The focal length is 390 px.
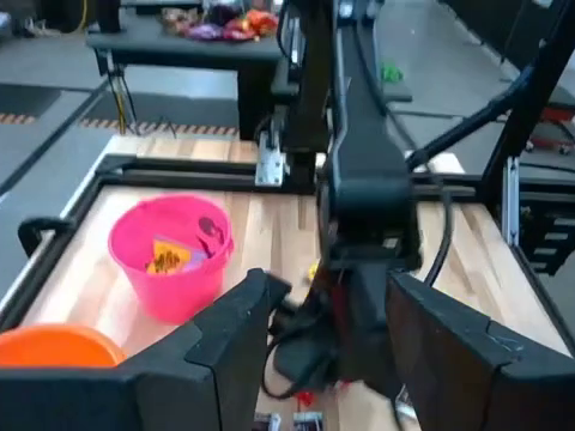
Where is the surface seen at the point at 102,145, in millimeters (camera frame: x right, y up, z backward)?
(-1134, 429, -2389)

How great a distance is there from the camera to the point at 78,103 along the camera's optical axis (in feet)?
9.115

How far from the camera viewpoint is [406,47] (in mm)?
4399

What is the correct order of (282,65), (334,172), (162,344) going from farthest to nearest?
(282,65), (334,172), (162,344)

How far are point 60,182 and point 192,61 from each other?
152.3 cm

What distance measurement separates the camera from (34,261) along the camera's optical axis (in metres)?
0.565

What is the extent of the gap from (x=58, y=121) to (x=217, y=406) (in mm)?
2998

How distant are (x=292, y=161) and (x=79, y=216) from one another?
1.229ft

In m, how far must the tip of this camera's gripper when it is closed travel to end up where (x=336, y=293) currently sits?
0.204

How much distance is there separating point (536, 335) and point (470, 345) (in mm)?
574

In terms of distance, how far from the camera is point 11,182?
2.057 meters

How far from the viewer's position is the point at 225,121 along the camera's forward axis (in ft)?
8.759

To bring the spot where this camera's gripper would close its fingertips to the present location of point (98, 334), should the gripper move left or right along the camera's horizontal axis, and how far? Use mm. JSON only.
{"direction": "left", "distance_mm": 181}

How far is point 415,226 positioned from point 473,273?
36.5 cm

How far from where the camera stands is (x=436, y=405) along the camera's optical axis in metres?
0.075

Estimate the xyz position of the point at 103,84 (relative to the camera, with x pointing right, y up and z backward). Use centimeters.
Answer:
(-143.3, 102.3, -303.9)

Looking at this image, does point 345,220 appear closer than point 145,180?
Yes

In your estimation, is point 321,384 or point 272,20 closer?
point 321,384

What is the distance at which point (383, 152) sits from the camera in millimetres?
307

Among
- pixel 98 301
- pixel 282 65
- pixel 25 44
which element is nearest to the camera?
pixel 98 301

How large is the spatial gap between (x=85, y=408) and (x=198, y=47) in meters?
0.999

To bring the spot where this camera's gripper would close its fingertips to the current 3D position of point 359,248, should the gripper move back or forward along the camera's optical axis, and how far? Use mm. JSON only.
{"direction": "forward", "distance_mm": 197}

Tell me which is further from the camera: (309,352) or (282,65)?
(282,65)

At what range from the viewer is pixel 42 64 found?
3.293m

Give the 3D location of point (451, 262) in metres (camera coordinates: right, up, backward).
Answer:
(0.266, -0.077, -0.624)

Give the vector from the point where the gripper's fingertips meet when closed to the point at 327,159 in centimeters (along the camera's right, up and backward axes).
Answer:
(2.1, 6.5, -20.6)

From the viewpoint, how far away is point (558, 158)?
258.1cm
